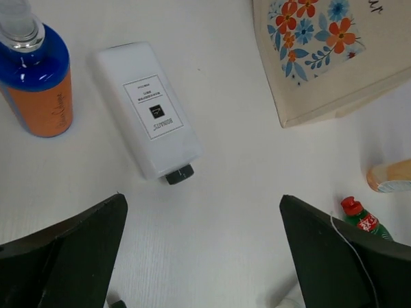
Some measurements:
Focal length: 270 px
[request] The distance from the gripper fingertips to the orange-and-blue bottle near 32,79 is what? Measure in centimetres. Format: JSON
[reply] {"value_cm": 14.8}
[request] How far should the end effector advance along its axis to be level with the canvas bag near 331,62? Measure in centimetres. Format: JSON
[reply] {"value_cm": 27.2}
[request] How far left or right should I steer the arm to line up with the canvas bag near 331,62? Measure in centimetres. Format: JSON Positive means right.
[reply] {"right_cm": 17.2}
